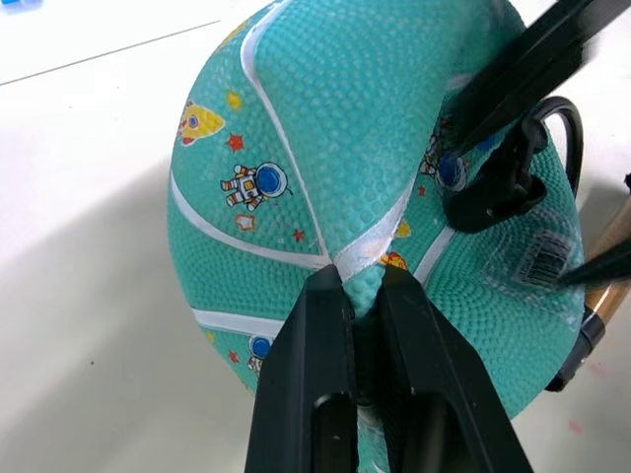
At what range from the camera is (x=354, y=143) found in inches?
3.28

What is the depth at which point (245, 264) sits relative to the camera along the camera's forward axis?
0.12 metres

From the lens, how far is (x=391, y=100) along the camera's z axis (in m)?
0.09

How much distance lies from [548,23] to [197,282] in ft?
0.43

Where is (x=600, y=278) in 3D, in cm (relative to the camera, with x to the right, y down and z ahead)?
(9.5, 1.4, 13.0)

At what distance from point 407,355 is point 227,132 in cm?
7.9

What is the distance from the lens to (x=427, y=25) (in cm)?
9.2

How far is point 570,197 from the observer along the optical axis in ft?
0.52

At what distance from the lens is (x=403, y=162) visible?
8.3 cm

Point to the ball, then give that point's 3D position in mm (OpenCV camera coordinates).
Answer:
(335, 158), at (4, -17, 84)

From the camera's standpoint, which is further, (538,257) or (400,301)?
(538,257)

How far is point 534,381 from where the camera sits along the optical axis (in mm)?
118

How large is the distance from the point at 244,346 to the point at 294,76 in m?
0.08

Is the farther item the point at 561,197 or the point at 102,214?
the point at 102,214

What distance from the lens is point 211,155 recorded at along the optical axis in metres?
0.12

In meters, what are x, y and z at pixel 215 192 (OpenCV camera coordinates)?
(-0.030, -0.013, 0.117)

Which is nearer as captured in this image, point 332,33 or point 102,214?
point 332,33
